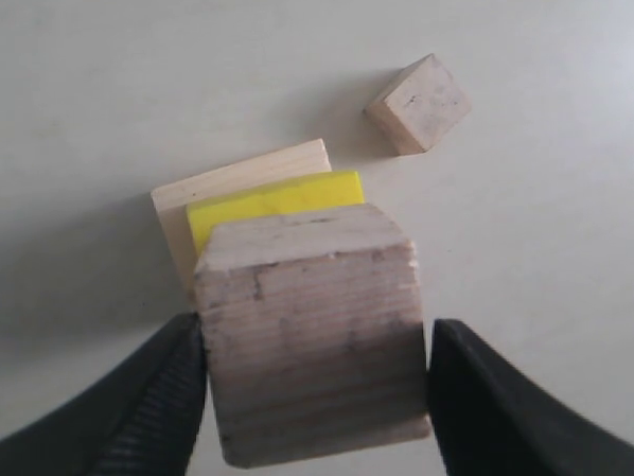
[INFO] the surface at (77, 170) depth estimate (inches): 11
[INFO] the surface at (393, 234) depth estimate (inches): 5
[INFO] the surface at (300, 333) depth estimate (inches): 4
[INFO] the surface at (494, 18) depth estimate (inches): 13
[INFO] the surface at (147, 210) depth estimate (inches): 12
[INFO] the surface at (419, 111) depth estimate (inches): 11
